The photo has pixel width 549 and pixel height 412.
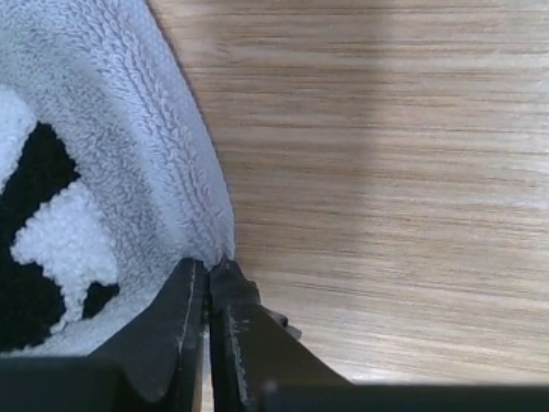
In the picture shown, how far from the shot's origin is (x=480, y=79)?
116 mm

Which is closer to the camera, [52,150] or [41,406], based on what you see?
[41,406]

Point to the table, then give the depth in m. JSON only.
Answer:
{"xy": [460, 71], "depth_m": 0.117}

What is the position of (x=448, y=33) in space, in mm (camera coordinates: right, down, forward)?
(32, -32, 114)

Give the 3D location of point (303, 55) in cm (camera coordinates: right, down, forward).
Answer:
(0.6, -3.1, 12.1)

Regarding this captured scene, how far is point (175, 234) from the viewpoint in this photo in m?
0.139

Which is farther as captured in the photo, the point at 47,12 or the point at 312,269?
the point at 312,269

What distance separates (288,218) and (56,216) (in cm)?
5.7

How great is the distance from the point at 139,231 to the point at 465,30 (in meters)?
0.083

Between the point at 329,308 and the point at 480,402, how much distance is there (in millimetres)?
115

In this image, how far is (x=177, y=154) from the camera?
5.14 inches

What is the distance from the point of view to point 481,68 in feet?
0.379

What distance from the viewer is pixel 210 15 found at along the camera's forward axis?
0.121m

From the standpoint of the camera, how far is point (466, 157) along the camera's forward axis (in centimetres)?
12.4

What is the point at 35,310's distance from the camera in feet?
0.478

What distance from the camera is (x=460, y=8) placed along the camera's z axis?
111 millimetres

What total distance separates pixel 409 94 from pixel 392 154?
0.013 meters
